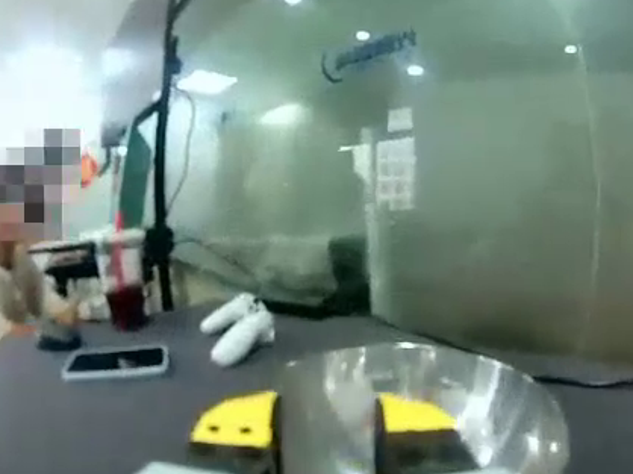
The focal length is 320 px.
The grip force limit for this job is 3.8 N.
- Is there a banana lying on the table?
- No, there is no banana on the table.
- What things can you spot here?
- Clear bowl, phone, white controller-like object, red drink, yellow gripper tips, glass wall, person
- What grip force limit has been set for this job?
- 3.8 N
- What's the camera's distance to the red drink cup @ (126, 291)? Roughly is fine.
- The camera is 20 inches from the red drink cup @ (126, 291).
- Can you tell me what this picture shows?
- A gripper with yellow tips is at a clear bowl on a dark table, with a phone, a white object and a red drink nearby and a glass wall behind.
